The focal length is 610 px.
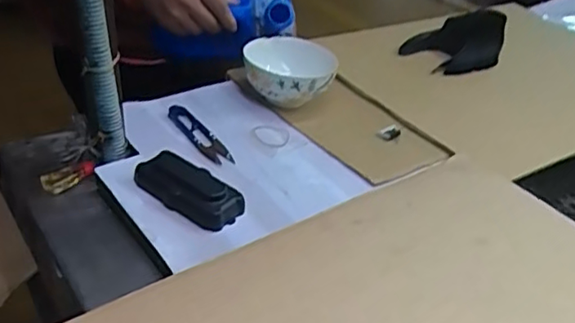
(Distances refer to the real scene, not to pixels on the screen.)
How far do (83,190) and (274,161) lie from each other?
19.9cm

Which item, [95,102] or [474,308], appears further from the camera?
[95,102]

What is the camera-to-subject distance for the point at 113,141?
0.62 m

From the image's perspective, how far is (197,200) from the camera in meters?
0.56

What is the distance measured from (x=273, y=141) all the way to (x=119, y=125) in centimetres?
17.1

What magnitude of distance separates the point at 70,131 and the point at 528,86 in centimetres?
60.3

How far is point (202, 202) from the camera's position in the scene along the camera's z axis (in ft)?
1.81

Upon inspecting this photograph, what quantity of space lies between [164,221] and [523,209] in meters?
0.31

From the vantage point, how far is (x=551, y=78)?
0.87 meters

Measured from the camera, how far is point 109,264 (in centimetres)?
53.6

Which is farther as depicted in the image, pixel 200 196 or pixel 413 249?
pixel 200 196

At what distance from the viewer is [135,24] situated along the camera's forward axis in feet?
2.69

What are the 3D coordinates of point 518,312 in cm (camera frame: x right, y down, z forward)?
(14.6, 9.6, 38.2)

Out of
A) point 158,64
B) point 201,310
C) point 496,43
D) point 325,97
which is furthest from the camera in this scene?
point 158,64

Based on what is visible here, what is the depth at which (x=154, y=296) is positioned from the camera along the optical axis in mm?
361

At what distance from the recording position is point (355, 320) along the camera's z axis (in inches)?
14.52

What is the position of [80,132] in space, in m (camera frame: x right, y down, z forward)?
(-0.227, -0.032, 0.665)

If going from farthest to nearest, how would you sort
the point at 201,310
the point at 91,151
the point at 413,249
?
the point at 91,151 → the point at 413,249 → the point at 201,310

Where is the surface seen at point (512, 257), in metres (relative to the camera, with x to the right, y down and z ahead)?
(0.158, 0.068, 0.426)

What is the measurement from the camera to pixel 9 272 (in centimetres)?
83.7

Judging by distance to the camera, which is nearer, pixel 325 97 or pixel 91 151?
pixel 91 151

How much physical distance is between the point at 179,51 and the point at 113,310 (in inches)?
18.73

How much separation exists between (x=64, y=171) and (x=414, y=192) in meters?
0.36
